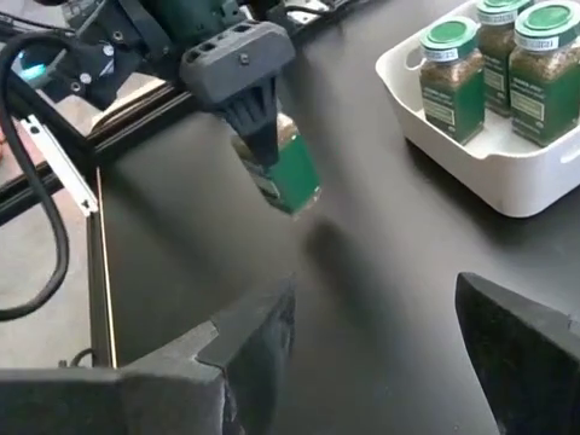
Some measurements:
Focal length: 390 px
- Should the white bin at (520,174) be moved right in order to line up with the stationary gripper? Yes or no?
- No.
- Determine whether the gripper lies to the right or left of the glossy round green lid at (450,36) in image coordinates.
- Left.
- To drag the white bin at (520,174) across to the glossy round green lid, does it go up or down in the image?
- Up.
